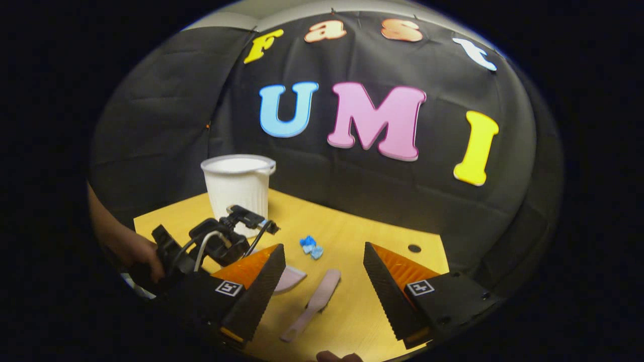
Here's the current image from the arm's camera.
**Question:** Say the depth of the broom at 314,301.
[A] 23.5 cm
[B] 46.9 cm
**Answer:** [A] 23.5 cm

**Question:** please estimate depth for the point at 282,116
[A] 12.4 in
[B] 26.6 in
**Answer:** [B] 26.6 in

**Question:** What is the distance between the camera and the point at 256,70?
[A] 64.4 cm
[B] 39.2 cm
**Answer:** [A] 64.4 cm

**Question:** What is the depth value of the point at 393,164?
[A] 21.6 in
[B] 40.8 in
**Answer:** [A] 21.6 in

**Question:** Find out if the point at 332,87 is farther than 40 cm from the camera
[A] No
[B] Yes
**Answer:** [B] Yes

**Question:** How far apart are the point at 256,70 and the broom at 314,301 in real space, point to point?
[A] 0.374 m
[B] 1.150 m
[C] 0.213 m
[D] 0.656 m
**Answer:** [B] 1.150 m

